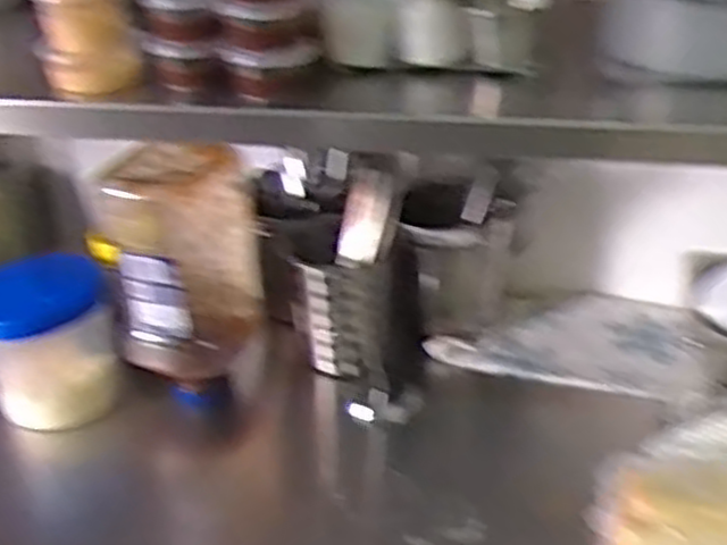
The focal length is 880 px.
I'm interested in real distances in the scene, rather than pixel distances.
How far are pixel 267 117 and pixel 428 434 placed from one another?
1.362 feet

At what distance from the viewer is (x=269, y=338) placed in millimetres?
933

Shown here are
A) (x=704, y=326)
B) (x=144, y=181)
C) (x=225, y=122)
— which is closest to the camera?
(x=225, y=122)

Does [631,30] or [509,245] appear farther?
[509,245]

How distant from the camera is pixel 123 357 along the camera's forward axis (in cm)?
76.3

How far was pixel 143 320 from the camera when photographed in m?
0.724

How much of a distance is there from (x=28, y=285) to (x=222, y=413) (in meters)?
0.199

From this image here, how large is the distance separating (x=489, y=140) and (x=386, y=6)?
0.124 m

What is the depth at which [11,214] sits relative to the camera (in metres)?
0.982

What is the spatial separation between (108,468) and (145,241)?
21.6cm

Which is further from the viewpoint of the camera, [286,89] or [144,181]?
[144,181]

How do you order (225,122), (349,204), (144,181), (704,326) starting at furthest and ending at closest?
1. (349,204)
2. (704,326)
3. (144,181)
4. (225,122)

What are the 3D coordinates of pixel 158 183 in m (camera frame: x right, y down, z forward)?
(-0.156, -0.068, 0.680)

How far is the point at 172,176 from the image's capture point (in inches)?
27.71

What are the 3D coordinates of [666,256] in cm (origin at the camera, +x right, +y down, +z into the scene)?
(30.8, -1.7, 88.5)

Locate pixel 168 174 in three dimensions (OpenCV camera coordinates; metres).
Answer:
(-0.153, -0.077, 0.699)

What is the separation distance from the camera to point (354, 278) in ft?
2.557

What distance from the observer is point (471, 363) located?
821 millimetres

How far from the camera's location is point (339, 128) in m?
0.552

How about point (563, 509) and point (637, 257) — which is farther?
point (637, 257)

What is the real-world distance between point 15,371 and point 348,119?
38.4 cm

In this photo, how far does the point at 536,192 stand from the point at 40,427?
19.23 inches

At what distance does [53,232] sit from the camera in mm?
1020
